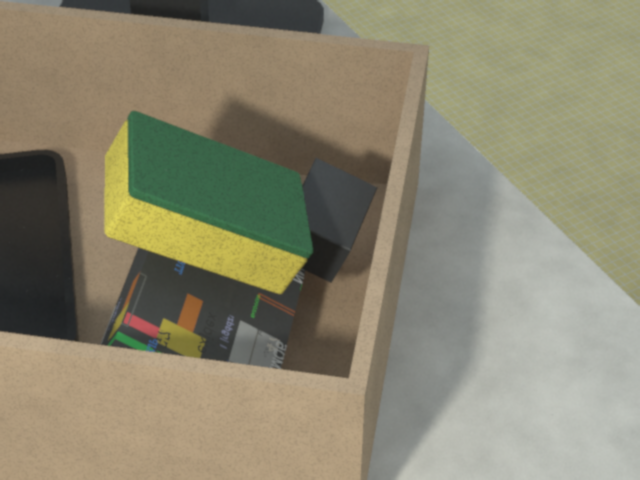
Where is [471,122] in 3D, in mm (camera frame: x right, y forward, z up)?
(292, 2486, 226)

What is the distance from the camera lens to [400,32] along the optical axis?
270.2cm

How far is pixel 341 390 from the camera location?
636 millimetres

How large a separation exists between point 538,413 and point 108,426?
0.261m

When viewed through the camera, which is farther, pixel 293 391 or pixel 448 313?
pixel 448 313

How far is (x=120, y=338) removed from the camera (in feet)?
2.323

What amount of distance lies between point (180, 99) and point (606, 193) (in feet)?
5.129

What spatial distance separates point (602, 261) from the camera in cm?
221.3

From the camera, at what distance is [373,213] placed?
0.903 m

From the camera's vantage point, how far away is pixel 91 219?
896 millimetres

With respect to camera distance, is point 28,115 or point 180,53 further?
point 28,115

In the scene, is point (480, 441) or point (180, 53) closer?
point (480, 441)

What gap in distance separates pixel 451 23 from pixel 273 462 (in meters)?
2.143

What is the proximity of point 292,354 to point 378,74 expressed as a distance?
19.7cm

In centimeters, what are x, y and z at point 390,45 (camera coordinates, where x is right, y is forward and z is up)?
(4.6, 84.8, 12.8)

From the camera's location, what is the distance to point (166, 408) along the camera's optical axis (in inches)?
26.31

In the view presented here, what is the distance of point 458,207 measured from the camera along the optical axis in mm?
913
